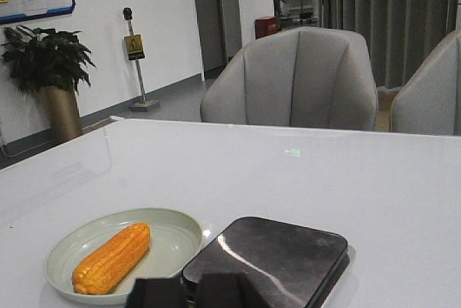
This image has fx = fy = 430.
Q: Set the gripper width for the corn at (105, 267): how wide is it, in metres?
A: 0.043m
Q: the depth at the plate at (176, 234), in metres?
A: 0.573m
